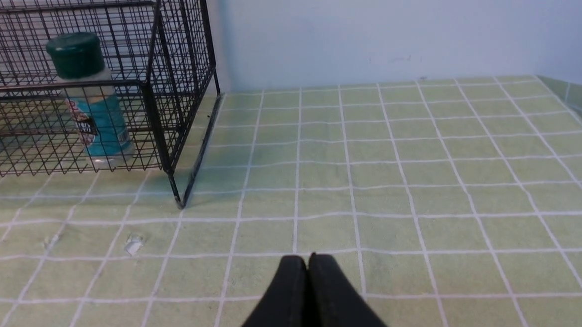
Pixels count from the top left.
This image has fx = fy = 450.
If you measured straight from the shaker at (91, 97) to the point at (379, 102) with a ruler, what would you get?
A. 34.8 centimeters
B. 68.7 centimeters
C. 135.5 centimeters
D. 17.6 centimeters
A.

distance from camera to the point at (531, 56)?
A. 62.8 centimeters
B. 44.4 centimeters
A.

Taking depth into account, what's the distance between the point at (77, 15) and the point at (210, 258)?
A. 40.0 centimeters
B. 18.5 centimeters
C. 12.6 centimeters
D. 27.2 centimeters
A.

